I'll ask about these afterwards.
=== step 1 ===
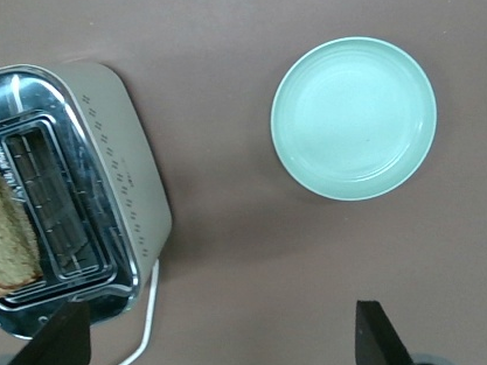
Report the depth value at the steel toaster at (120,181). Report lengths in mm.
Around 428 mm.

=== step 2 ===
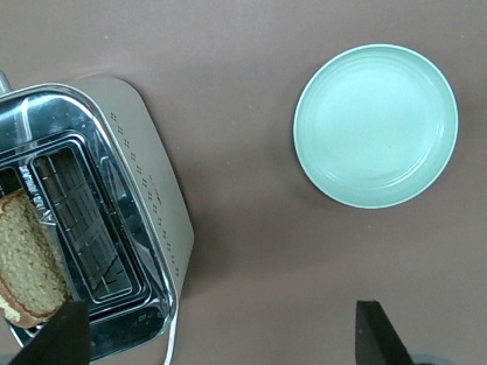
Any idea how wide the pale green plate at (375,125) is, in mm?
Around 199 mm.

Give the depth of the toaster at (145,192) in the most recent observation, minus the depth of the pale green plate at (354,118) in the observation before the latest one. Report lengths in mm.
-154 mm.

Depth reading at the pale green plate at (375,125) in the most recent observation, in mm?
Around 555 mm.

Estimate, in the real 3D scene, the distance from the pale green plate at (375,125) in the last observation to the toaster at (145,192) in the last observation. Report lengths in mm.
Around 296 mm.

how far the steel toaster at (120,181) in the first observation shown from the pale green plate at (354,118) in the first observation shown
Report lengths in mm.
Around 290 mm.

